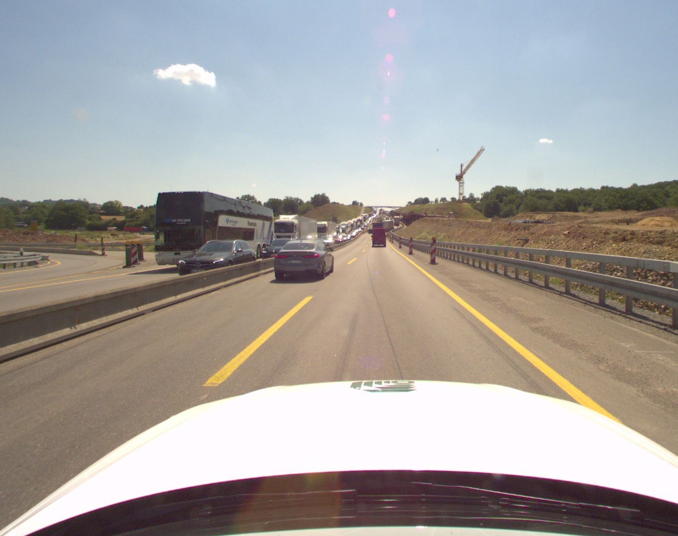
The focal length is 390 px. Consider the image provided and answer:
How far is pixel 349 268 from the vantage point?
1957 cm

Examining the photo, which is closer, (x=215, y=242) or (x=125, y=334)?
(x=125, y=334)

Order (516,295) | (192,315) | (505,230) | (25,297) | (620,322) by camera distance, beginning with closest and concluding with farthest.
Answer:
1. (620,322)
2. (192,315)
3. (516,295)
4. (25,297)
5. (505,230)

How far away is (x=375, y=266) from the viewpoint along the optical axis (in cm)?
2065

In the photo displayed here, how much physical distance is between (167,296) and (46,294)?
5436 mm

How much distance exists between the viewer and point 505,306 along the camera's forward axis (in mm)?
8336

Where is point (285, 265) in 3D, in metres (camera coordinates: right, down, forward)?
(-1.68, -0.12, 13.11)

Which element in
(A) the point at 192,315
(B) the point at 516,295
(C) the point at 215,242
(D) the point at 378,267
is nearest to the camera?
(A) the point at 192,315

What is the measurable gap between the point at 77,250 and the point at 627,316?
64.2 metres

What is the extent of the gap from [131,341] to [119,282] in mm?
10263

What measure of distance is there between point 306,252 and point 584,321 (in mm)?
8550

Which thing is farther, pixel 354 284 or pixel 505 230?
pixel 505 230

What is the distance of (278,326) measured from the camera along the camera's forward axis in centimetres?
705

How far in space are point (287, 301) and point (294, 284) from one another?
3.25m

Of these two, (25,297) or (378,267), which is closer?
(25,297)

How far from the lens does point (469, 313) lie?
7688 millimetres

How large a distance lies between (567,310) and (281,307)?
6.08m

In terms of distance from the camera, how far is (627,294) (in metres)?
7.15

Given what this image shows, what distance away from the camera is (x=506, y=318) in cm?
707

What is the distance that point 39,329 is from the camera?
606 cm

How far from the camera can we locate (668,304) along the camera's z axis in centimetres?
605

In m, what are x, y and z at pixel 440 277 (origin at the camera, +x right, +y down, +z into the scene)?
(3.92, 0.34, 14.76)

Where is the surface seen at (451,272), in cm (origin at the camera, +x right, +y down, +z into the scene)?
(498, 16, 1696)
